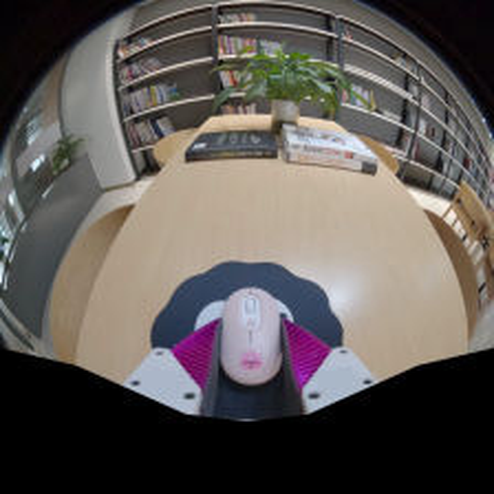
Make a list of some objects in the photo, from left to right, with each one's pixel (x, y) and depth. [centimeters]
wooden chair: [164, 151]; 69.2 cm
white book: [164, 124]; 162.2 cm
black book: [241, 144]; 46.3 cm
white book: [294, 157]; 43.3 cm
black mouse pad: [307, 303]; 21.6 cm
white book: [323, 142]; 42.9 cm
wooden chair: [371, 144]; 73.0 cm

